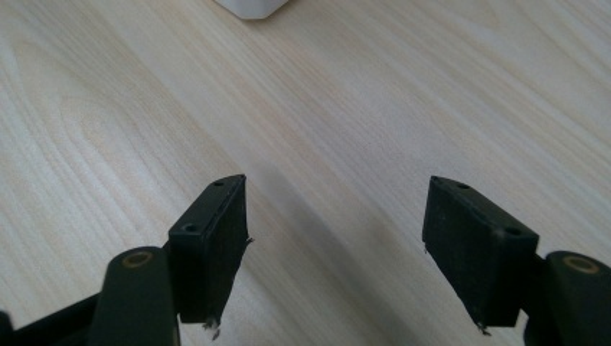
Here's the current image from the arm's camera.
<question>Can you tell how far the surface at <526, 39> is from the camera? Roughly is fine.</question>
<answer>0.14 metres</answer>
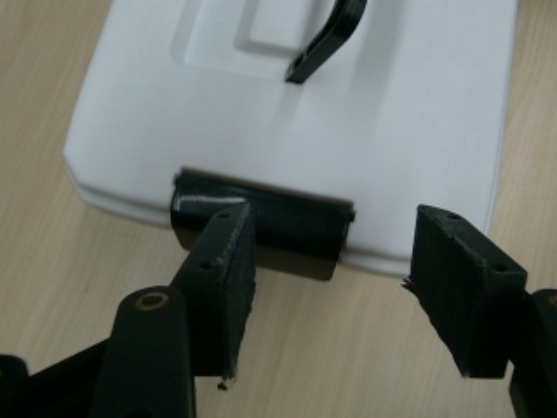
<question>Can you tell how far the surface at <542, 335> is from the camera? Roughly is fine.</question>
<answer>0.06 metres</answer>
